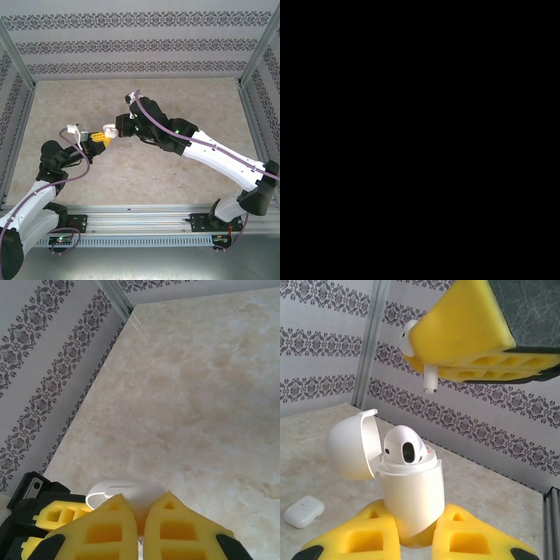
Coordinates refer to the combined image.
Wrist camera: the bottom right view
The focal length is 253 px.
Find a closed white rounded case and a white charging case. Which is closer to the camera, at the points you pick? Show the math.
Closed white rounded case: at (304, 511), depth ≈ 39.3 cm
White charging case: at (411, 487), depth ≈ 7.5 cm
Comparison: 7.5 < 39.3
Closer to the camera: white charging case
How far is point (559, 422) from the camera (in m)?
0.700
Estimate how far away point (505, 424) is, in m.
0.768
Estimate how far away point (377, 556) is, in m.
0.060
